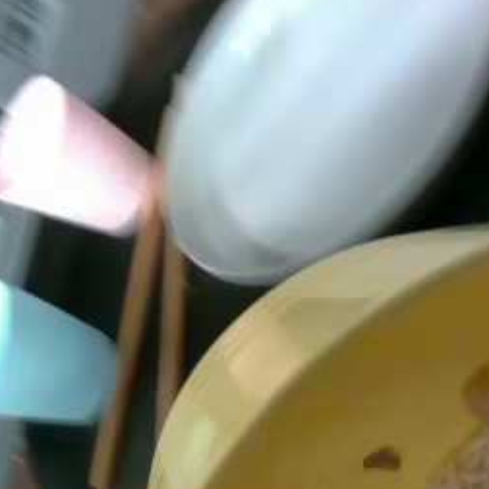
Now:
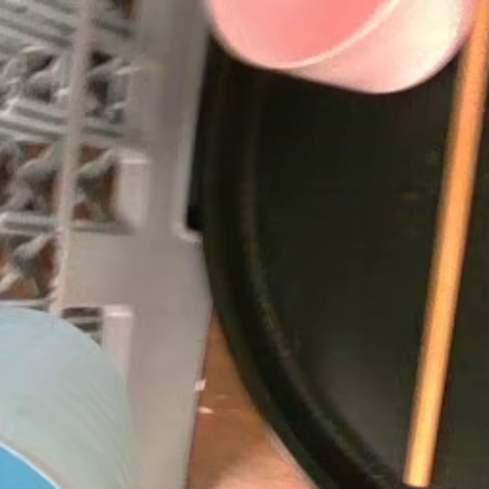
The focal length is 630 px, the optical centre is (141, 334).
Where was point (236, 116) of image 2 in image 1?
[55, 255]
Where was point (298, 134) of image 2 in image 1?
[85, 265]
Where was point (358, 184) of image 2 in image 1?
[104, 292]
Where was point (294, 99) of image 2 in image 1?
[87, 245]
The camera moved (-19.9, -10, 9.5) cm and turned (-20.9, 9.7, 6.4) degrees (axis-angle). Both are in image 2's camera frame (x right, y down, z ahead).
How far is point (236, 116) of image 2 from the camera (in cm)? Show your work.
In image 1: (55, 255)
Lens distortion: small
With the camera's turn undone = (55, 255) rotated by (20.9, -9.7, -6.4) degrees = (-101, 8)
Shift in x = -101 − 236 = -337 px
Pixels from centre = -101 − 141 = -242 px
Depth = (focal length × move right − pixels from centre × move ahead) / shift = (630 × (-19.9) − (-242) × 9.5) / (-337) = (-12537 − (-2299)) / (-337) = -10238 / (-337) = 30.4 cm
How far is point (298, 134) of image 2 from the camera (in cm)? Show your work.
In image 1: (85, 265)
Lens distortion: small
With the camera's turn undone = (85, 265) rotated by (20.9, -9.7, -6.4) degrees = (-62, 19)
Shift in x = -62 − 298 = -360 px
Pixels from centre = -62 − 141 = -203 px
Depth = (focal length × move right − pixels from centre × move ahead) / shift = (630 × (-19.9) − (-203) × 9.5) / (-360) = (-12537 − (-1928.5)) / (-360) = -10608.5 / (-360) = 29.5 cm
